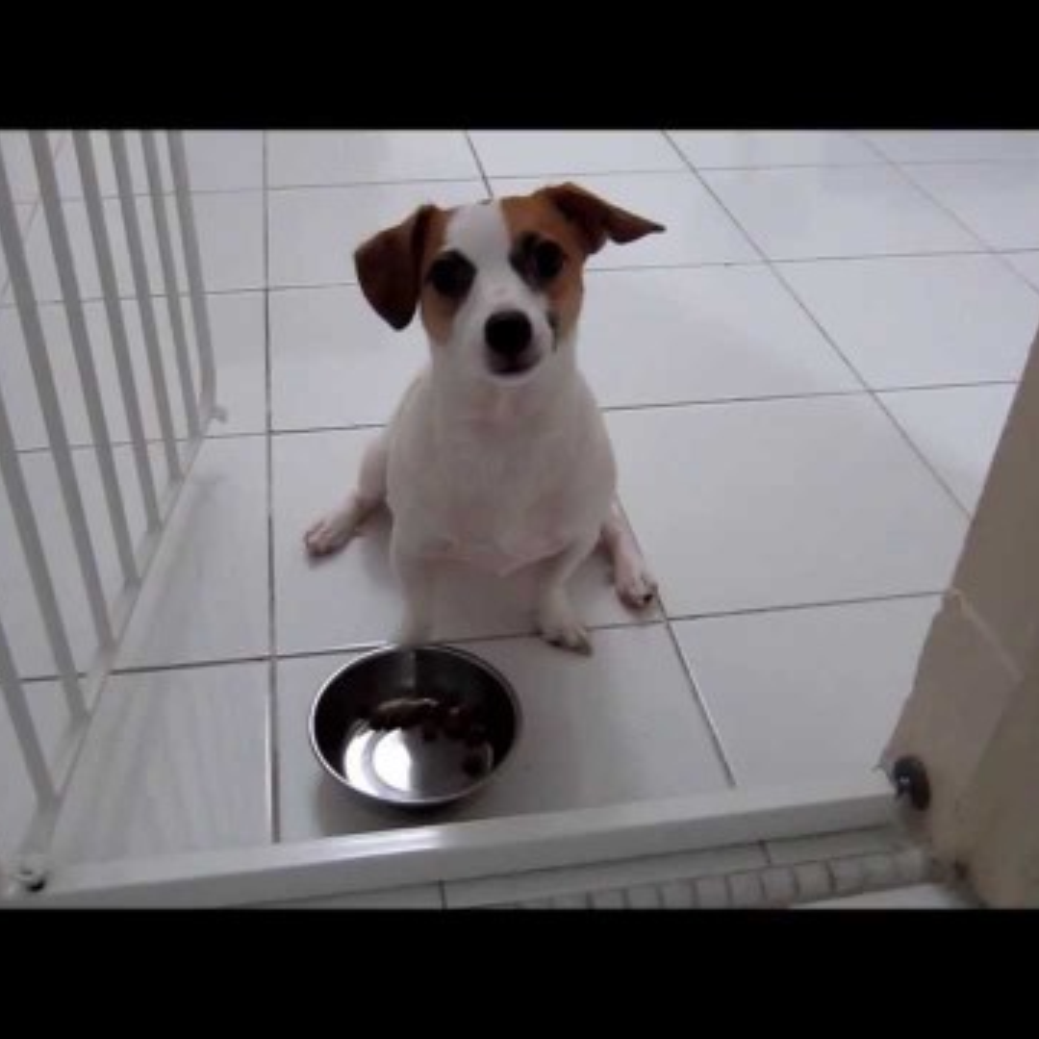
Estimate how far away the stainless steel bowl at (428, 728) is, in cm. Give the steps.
Opposite edges: (308, 728), (520, 728)
Actual span: about 21.3 cm
Span in pixels = 520 - 308 = 212 px
Focal length: about 1100 px
Distance from the camera = focal length * actual span / span in pixels = 1100 * 21.3 / 212 = 110.5 cm
